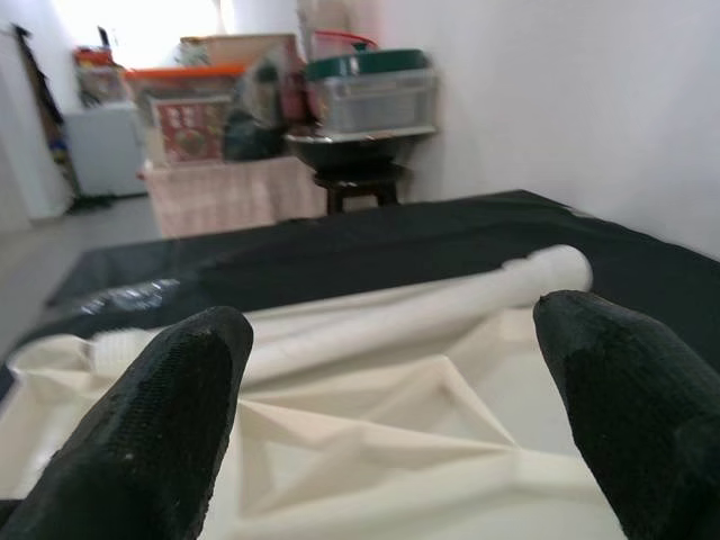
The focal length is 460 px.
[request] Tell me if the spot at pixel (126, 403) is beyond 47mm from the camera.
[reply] Yes.
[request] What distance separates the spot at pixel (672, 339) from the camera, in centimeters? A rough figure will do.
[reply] That's 7cm.
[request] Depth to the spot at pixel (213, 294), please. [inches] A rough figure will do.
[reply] Estimated at 22in.
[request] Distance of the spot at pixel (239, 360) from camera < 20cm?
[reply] Yes.
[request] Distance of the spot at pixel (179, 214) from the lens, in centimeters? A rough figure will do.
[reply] Approximately 136cm.
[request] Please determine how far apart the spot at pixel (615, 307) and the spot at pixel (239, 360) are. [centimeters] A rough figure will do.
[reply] The distance is about 7cm.
